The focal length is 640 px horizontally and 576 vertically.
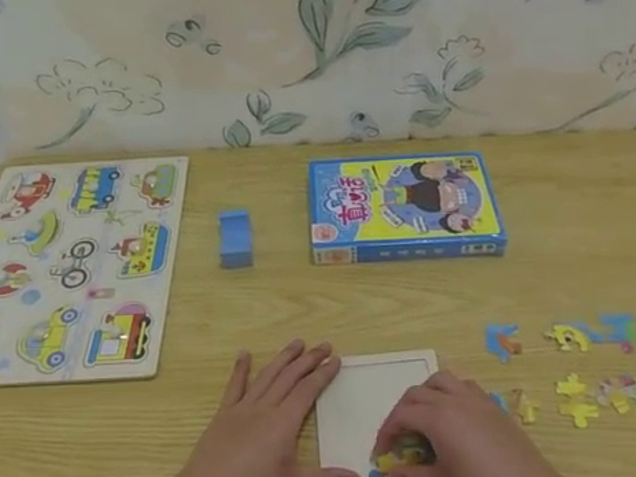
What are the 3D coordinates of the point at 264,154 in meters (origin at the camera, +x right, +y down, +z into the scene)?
(-0.065, -0.113, 0.773)

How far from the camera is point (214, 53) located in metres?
0.64

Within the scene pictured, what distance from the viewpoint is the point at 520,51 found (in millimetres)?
649

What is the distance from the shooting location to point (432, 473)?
48.8 centimetres

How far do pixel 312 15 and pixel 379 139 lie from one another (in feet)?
0.72

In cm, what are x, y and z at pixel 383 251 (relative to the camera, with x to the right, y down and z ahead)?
(6.5, 1.4, 65.2)

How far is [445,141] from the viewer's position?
771mm

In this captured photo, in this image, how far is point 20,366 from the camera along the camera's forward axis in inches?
23.70

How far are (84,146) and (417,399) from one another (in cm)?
50.8

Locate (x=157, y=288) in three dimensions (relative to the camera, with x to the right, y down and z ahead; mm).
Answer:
(-159, 53, 649)

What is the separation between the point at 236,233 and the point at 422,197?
197mm

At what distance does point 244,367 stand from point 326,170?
24.7cm

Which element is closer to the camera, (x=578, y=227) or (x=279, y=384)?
(x=279, y=384)

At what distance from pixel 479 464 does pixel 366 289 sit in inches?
8.83

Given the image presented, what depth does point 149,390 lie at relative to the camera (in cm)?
58.5

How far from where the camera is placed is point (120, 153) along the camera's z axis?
78.6 cm

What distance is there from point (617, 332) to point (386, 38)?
1.229ft

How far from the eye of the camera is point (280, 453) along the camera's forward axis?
51.0 cm

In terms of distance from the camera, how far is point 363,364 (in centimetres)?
58.2
